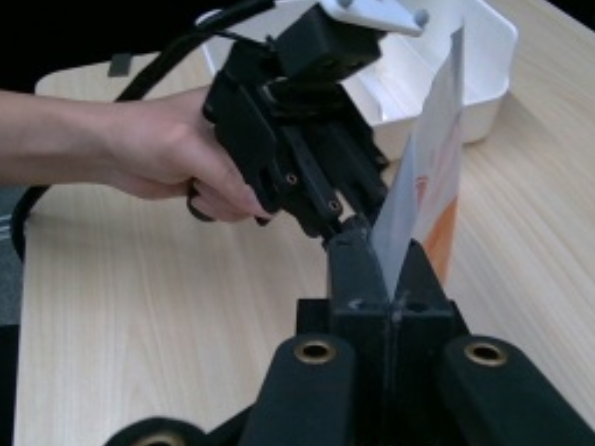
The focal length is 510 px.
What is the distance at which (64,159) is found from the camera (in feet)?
1.01

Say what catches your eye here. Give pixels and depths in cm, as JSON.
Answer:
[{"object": "tray", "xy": [491, 31], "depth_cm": 41.0}]

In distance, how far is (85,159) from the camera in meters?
0.30

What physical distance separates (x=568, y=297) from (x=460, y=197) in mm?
109

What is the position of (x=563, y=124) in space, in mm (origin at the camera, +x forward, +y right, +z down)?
(439, 236, -87)

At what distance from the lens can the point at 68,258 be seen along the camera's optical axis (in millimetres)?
374

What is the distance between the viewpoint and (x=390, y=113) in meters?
0.46

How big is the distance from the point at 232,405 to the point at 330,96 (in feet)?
0.59

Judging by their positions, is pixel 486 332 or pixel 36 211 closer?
pixel 486 332

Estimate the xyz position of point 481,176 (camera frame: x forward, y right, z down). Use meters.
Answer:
(0.402, 0.149, -0.037)

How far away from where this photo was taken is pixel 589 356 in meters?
0.29

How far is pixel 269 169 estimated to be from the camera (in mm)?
228

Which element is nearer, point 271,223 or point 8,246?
point 271,223

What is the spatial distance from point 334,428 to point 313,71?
7.81 inches

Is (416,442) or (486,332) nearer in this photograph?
(416,442)

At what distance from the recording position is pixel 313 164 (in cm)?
23.1

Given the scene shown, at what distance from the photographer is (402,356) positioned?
7.6 cm

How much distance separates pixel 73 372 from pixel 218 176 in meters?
0.16
